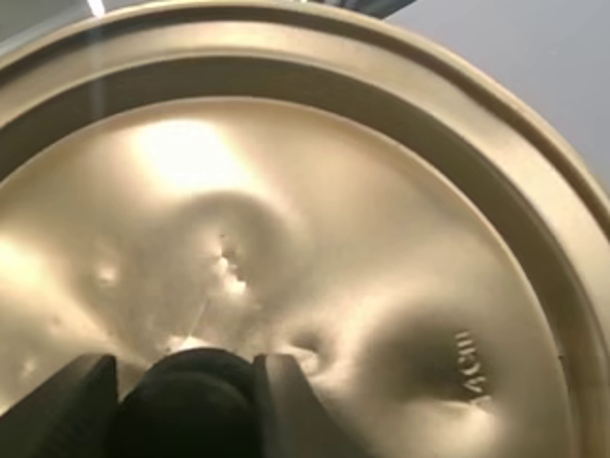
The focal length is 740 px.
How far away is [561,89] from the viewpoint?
2.160 feet

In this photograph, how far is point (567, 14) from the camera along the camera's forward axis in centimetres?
68.3

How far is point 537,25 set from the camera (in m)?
0.684

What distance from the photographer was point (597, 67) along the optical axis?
26.00 inches

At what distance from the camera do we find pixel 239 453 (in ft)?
0.380

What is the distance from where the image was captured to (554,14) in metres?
0.685

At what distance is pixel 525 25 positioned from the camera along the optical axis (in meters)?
0.685
